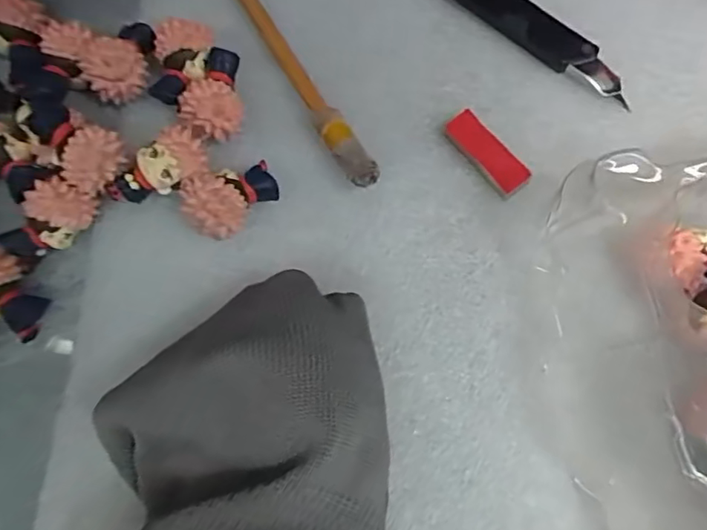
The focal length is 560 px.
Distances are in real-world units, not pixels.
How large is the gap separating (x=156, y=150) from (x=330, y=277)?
0.220ft

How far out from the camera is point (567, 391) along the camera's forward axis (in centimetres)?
17.1

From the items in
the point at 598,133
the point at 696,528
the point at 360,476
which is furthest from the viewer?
the point at 598,133

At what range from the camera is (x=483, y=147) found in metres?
0.191

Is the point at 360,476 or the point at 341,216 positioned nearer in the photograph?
the point at 360,476

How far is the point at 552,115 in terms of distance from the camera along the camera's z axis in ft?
0.660

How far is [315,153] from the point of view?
198 mm

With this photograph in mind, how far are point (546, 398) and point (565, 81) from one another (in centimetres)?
11.6

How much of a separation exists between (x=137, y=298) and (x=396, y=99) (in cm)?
11.3

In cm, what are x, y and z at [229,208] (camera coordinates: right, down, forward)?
(-3.8, -1.7, 17.2)

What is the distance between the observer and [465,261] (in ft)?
0.611

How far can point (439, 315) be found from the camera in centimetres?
18.1

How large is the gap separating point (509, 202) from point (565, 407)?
69 mm

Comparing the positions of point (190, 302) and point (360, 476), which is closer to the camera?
point (360, 476)

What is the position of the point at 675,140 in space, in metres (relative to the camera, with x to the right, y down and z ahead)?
(0.116, -0.045, 0.201)

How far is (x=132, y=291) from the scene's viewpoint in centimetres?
18.5

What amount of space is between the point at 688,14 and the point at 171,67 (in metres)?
0.198

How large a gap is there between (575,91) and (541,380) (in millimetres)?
107

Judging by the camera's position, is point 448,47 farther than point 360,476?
Yes

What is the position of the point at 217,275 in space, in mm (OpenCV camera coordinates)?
(-44, 4, 186)

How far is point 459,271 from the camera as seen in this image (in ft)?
0.607

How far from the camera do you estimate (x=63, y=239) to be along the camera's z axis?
7.16 inches

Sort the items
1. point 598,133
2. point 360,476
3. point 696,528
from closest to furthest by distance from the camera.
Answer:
point 360,476, point 696,528, point 598,133
